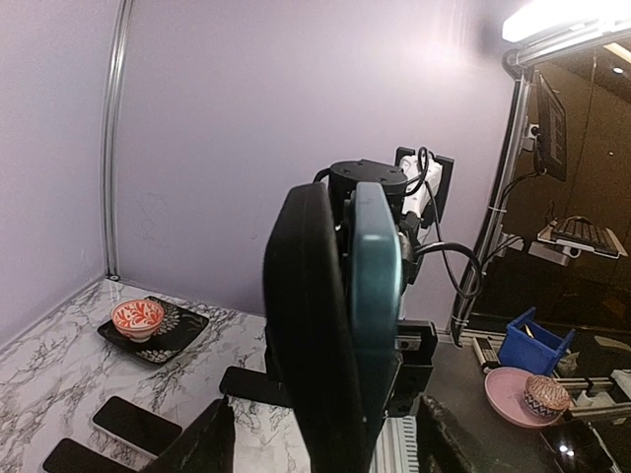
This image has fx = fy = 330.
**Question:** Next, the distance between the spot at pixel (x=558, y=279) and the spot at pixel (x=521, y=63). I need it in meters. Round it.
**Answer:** 2.73

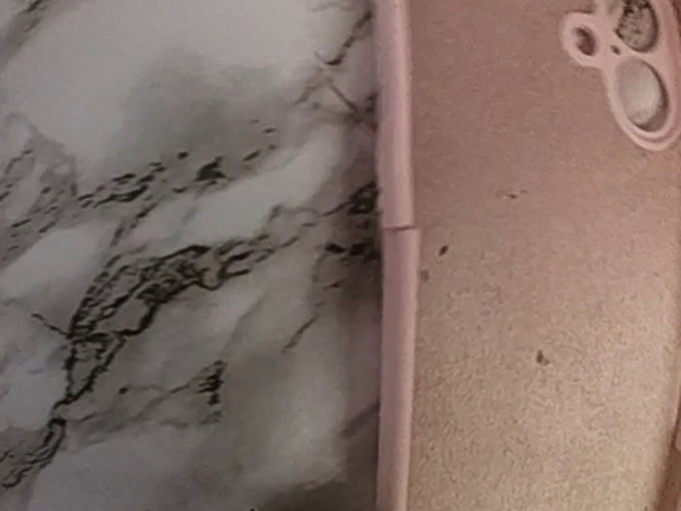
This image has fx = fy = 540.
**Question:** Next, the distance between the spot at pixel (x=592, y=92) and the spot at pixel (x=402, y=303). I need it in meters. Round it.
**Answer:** 0.06

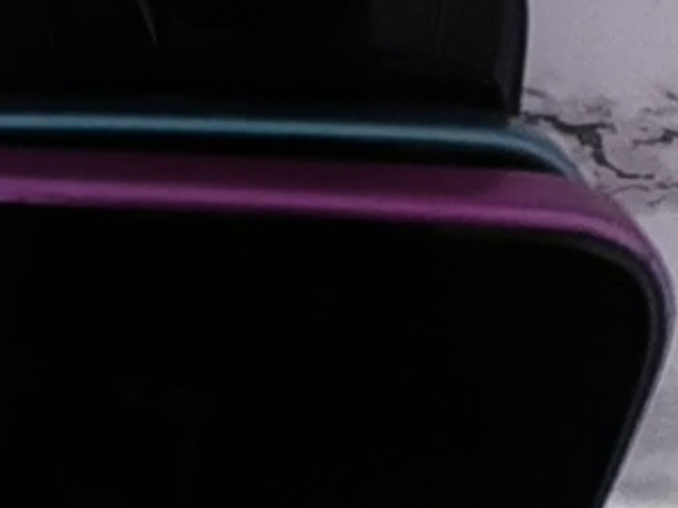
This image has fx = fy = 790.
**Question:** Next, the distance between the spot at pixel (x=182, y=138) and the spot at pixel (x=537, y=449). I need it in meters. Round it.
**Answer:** 0.04

